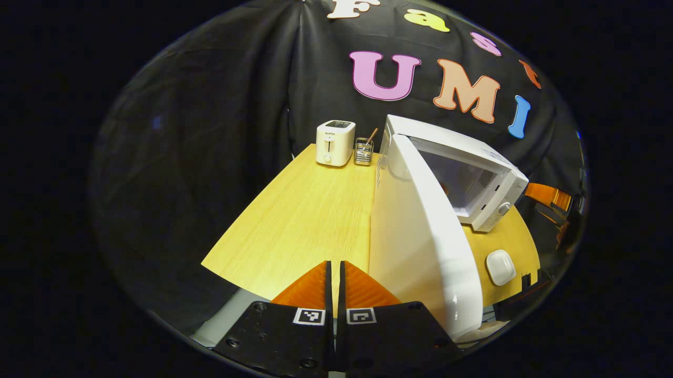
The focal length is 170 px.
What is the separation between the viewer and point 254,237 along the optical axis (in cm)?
33.4

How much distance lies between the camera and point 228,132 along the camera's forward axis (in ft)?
1.548

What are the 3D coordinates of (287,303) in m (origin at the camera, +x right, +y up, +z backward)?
(-0.028, -0.074, -0.075)

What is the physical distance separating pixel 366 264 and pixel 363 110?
0.737 metres

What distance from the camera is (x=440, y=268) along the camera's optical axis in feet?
0.256

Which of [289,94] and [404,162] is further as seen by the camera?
[289,94]

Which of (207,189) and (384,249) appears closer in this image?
(384,249)

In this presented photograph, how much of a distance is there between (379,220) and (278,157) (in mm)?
755

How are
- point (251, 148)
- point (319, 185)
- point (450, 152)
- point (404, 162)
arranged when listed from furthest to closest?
1. point (251, 148)
2. point (319, 185)
3. point (450, 152)
4. point (404, 162)

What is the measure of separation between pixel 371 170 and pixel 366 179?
8.5 cm

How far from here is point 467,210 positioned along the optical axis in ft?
1.292

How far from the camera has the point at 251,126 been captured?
23.47 inches

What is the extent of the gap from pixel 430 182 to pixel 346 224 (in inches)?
10.79

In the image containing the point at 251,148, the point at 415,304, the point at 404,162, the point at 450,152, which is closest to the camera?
the point at 415,304

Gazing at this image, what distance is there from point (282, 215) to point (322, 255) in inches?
6.04

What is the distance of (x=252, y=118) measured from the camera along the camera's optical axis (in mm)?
587

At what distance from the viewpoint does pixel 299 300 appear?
0.079 m

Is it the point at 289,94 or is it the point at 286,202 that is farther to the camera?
the point at 289,94

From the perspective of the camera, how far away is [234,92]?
417mm

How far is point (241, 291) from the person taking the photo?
2.457 ft

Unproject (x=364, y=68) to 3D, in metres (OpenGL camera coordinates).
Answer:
(0.129, 0.649, -0.562)

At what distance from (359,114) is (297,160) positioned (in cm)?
39.8

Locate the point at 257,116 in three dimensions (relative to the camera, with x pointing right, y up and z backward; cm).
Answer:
(-35.1, 38.7, -62.4)
